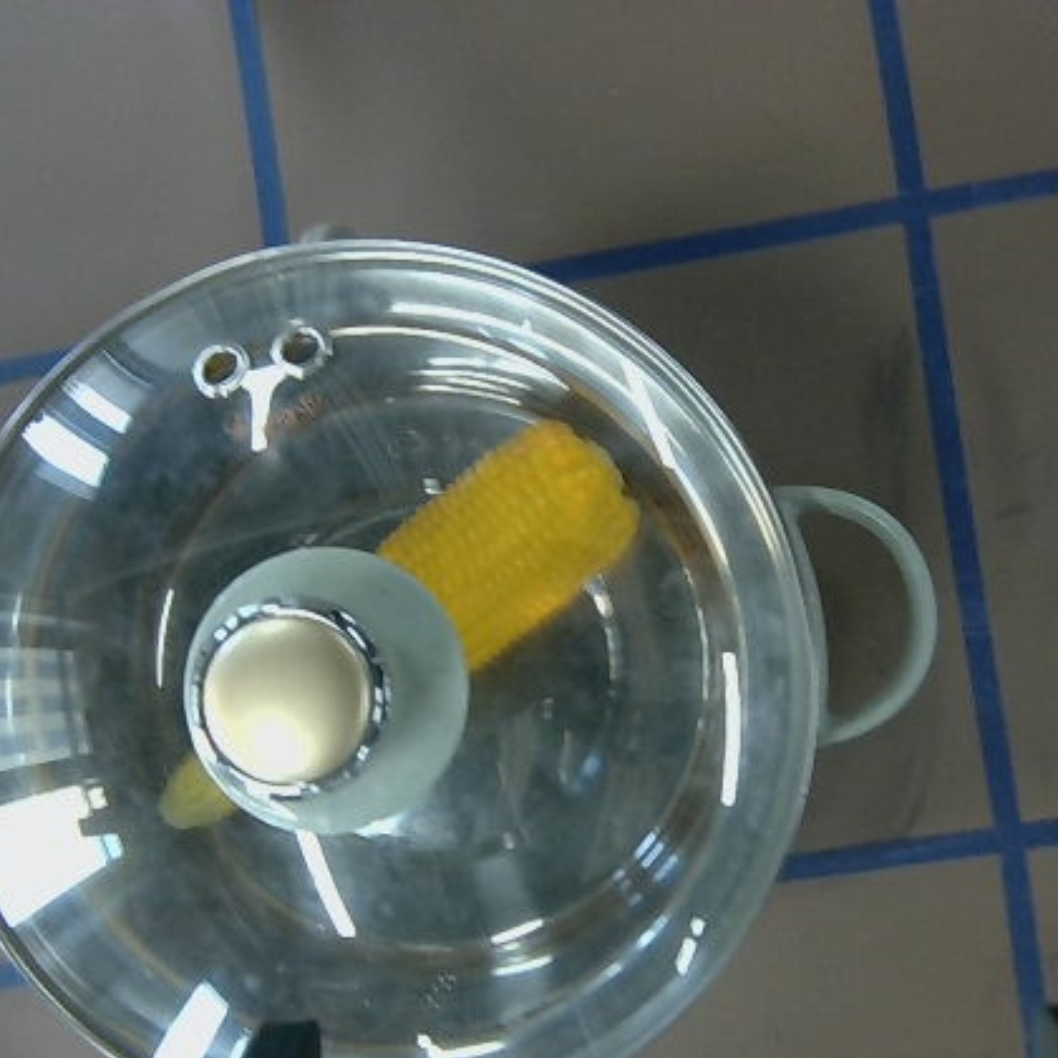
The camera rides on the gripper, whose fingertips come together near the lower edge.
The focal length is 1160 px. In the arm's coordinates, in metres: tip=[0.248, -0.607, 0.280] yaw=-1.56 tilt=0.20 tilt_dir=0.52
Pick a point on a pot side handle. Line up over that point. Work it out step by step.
Pot side handle: pixel (797, 502)
Going straight down, the gripper lands at: (687, 865)
Error right in the image ~ 0.033 m
Error up in the image ~ 0.099 m
Image right, in the arm's axes = (cos(yaw), sin(yaw)) = (cos(-1.56), sin(-1.56)) = (0.011, -1.000)
Image up, in the arm's axes = (-sin(yaw), cos(yaw)) = (1.000, 0.011)
Move = error right * image right + error up * image up = 0.033 * (0.011, -1.000) + 0.099 * (1.000, 0.011) = (0.099, -0.032) m
Target = tip + move = (0.248, -0.607) + (0.099, -0.032) = (0.347, -0.639) m
Distance to move = sqrt(0.099**2 + (-0.032)**2) = 0.104 m
Lined up to begin with (within 0.02 m)? 0.104 >= 0.02, so no
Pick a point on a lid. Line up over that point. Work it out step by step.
Lid: pixel (371, 704)
Going straight down, the gripper lands at: (687, 865)
Error right in the image ~ -0.069 m
Error up in the image ~ 0.045 m
Image right, in the arm's axes = (cos(yaw), sin(yaw)) = (cos(-1.56), sin(-1.56)) = (0.011, -1.000)
Image up, in the arm's axes = (-sin(yaw), cos(yaw)) = (1.000, 0.011)
Move = error right * image right + error up * image up = -0.069 * (0.011, -1.000) + 0.045 * (1.000, 0.011) = (0.044, 0.069) m
Target = tip + move = (0.248, -0.607) + (0.044, 0.069) = (0.292, -0.538) m
Distance to move = sqrt(0.044**2 + 0.069**2) = 0.082 m
Lined up to begin with (within 0.02 m)? 0.082 >= 0.02, so no
